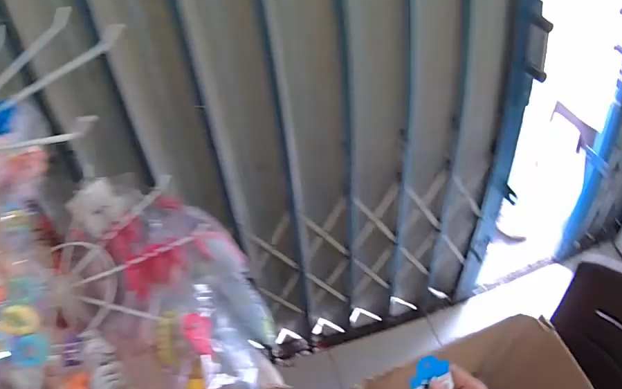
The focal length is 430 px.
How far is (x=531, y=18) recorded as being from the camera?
0.834 m

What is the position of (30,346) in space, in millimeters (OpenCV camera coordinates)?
(-166, 90, 203)

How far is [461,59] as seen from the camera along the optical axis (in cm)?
90.4

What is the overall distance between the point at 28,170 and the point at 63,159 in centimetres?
55.4

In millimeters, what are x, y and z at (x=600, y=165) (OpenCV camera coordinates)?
(1063, -130, 1289)

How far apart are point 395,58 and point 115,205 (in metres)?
0.637

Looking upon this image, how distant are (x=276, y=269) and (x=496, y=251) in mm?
1099

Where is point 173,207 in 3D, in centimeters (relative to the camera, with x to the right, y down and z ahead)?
(-17.8, 1.6, 53.5)

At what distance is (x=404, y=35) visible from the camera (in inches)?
33.31

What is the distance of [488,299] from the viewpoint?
1495 mm

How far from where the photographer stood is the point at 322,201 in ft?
3.482

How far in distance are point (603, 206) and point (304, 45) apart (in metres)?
1.403

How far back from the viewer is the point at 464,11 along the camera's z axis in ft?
2.706

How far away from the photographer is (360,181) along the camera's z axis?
1043 millimetres

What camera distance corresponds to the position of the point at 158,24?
705mm

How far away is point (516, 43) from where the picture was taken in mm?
882
